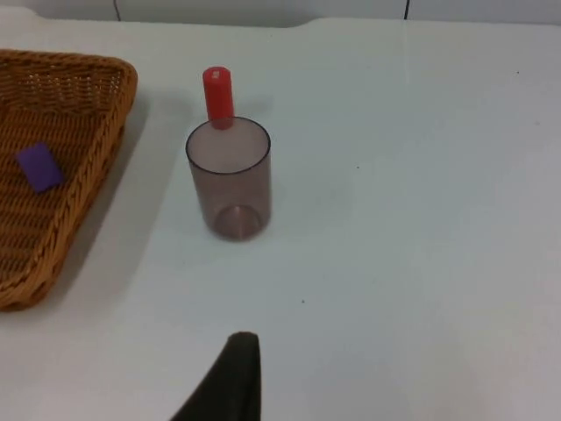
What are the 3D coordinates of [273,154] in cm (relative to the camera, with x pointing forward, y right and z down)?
(56.4, -0.7, -7.5)

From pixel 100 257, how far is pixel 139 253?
1.37 inches

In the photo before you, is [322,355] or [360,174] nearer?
[322,355]

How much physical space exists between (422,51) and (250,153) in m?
0.346

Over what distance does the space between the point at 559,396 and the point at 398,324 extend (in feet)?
0.403

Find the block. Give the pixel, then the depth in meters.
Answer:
(39, 167), 0.511 meters

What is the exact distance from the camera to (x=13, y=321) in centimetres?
44.1

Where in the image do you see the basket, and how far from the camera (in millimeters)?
(80, 60), 562 millimeters

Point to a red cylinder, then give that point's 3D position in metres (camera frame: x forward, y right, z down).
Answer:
(217, 94), at (0.556, -0.064, -0.137)

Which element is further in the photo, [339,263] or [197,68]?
[197,68]

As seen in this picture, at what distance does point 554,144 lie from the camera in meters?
0.565

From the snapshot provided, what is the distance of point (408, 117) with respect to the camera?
0.600 meters

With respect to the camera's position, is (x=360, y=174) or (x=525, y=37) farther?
(x=525, y=37)

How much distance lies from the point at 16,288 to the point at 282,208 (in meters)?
0.238

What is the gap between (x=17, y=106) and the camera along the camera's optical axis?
60.8cm

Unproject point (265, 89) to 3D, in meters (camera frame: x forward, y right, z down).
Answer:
(0.639, -0.017, -0.164)

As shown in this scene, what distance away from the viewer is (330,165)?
553 millimetres

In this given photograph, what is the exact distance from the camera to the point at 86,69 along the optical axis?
0.563 metres

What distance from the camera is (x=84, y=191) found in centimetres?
45.6

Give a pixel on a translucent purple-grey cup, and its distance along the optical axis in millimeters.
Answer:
(230, 179), 419 millimeters

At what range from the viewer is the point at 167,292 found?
1.493ft
